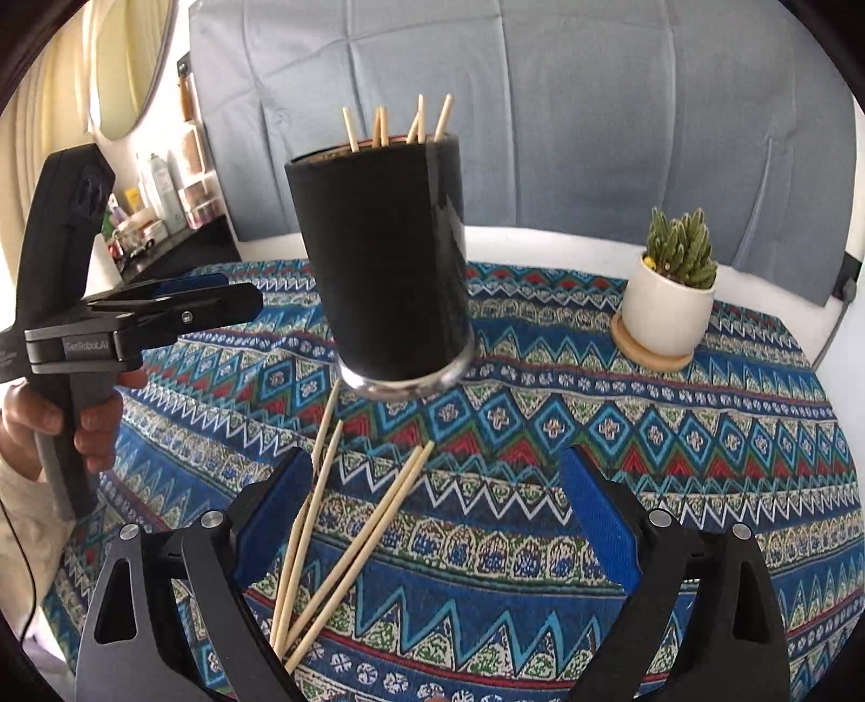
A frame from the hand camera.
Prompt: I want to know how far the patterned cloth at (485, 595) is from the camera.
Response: 132 millimeters

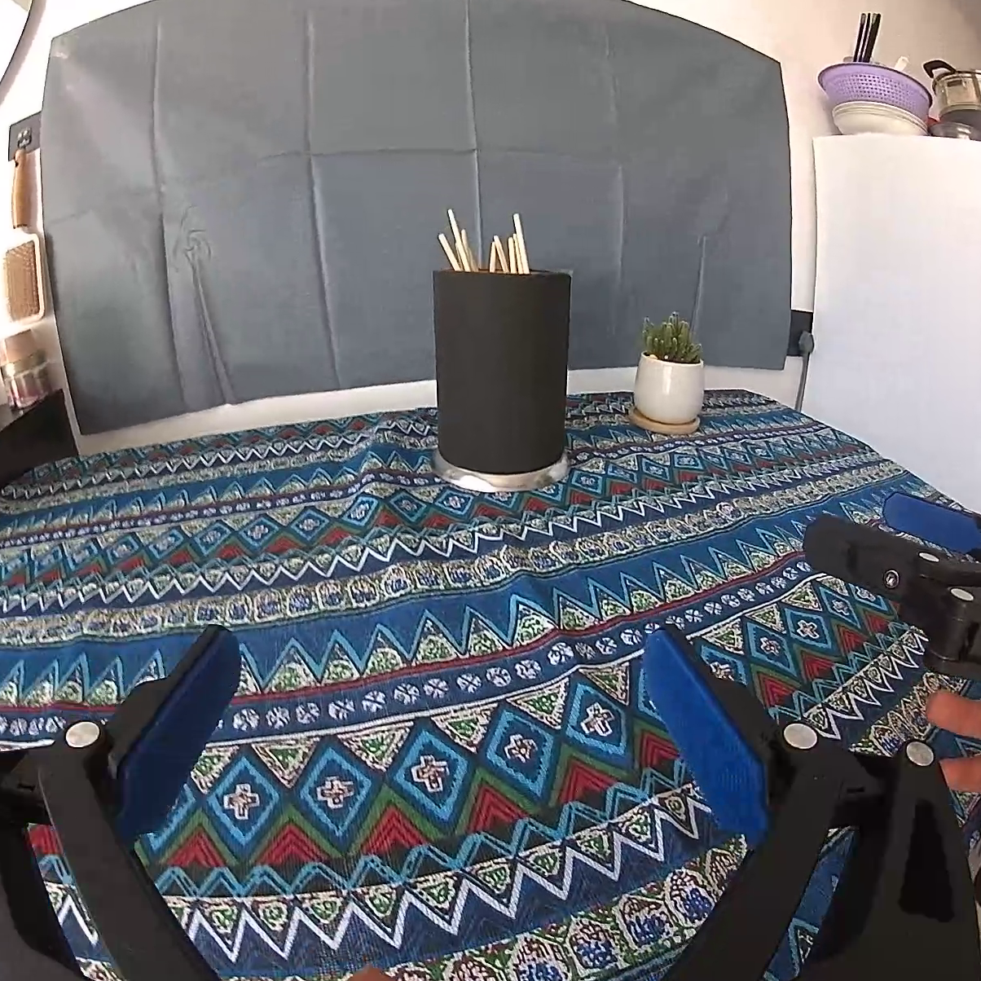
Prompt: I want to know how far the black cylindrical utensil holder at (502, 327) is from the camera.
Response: 339 millimeters

